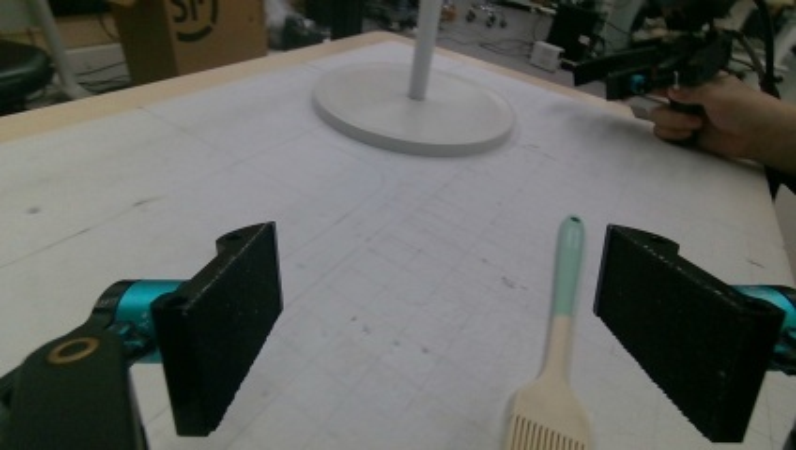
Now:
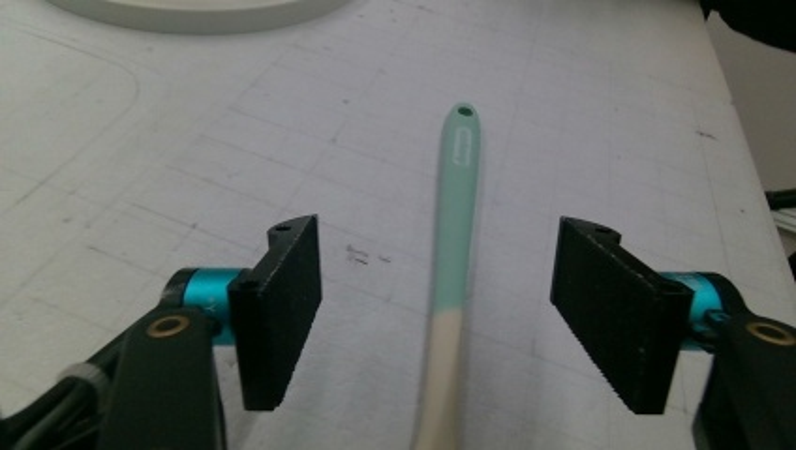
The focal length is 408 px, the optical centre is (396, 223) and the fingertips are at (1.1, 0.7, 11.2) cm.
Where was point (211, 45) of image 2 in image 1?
[419, 161]
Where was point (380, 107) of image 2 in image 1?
[520, 210]
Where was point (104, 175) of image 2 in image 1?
[372, 218]
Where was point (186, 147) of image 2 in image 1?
[412, 212]
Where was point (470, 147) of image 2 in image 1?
[578, 238]
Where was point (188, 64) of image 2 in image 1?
[409, 170]
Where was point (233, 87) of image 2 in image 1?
[434, 185]
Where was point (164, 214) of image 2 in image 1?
[404, 242]
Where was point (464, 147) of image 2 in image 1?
[574, 238]
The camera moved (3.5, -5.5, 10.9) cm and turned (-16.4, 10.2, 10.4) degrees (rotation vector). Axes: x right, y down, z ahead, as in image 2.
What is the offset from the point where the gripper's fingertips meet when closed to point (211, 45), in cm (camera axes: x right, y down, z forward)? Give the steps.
In image 1: (419, 161)
Lens distortion: small
Corrected for the turn = (419, 161) rotated by (16.4, -10.2, -10.4) degrees = (321, 35)
Disparity in x = 321 − 211 = 110 px
Pixels from centre = 321 − 396 = -75 px
Depth = (focal length × move right − pixels from centre × move ahead) / disparity = (408 × 3.5 − (-75) × 10.9) / 110 = (1428 − (-817.5)) / 110 = 2245.5 / 110 = 20.4 cm
Right of the camera ≈ -9.4 cm
Down from the camera ≈ -9.1 cm
From the fingertips = (right, down, depth) − fingertips = (-9.4, -9.1, 20.4) − (1.1, 0.7, 11.2) = (-10.5, -9.8, 9.2) cm
Between the fingers? no
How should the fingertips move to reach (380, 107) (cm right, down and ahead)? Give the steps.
In image 1: (520, 210)
Lens distortion: small
Corrected for the turn = (520, 210) rotated by (16.4, -10.2, -10.4) degrees = (433, 75)
Disparity in x = 433 − 380 = 53 px
Pixels from centre = 433 − 396 = 37 px
Depth = (focal length × move right − pixels from centre × move ahead) / disparity = (408 × 3.5 − 37 × 10.9) / 53 = (1428 − 403.3) / 53 = 1024.7 / 53 = 19.3 cm
Right of the camera = (x − centre x) × depth / focal length = (380 − 396) × 19.3 / 408 = -0.8 cm
Down from the camera = (y − centre y) × depth / focal length = (107 − 223) × 19.3 / 408 = -5.5 cm
From the fingertips = (right, down, depth) − fingertips = (-0.8, -5.5, 19.3) − (1.1, 0.7, 11.2) = (-1.9, -6.2, 8.1) cm
Between the fingers? no
